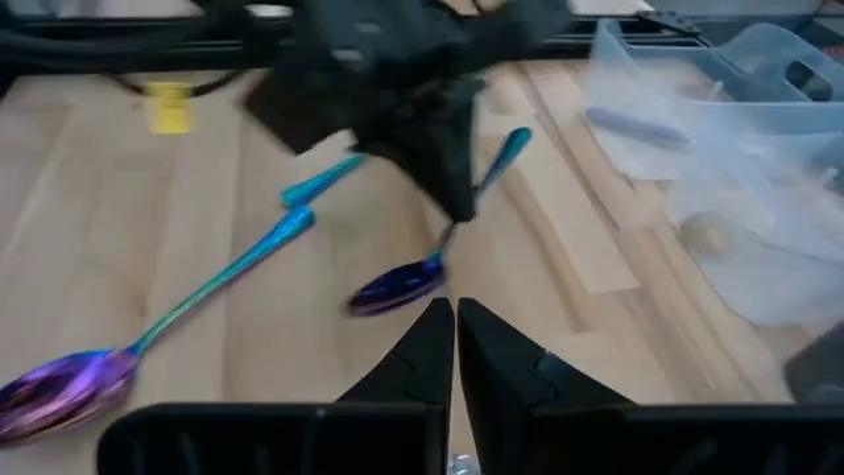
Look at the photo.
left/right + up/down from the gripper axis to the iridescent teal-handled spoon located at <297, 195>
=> 101 mm to the left, 25 mm down
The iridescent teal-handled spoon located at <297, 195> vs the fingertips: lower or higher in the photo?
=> higher
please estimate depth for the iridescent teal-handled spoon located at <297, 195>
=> 317 mm
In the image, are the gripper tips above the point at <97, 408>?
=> yes
